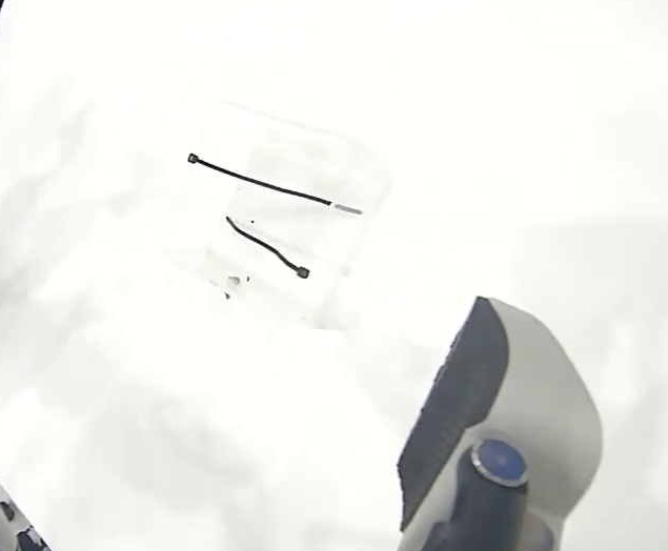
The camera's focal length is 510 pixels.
<question>distance from camera to the spot at pixel 630,346? No need to be exact. Reply in plain English.</question>
<answer>The depth of the spot at pixel 630,346 is 22 centimetres.</answer>
<question>distance from camera to the spot at pixel 533,43? No need to be exact. Reply in plain English.</question>
<answer>The depth of the spot at pixel 533,43 is 26 centimetres.</answer>
<question>distance from camera to the spot at pixel 667,202? No need to be exact. Reply in plain English.</question>
<answer>The depth of the spot at pixel 667,202 is 23 centimetres.</answer>
<question>distance from camera to the spot at pixel 357,82? No need to be exact. Reply in plain English.</question>
<answer>The depth of the spot at pixel 357,82 is 29 centimetres.</answer>
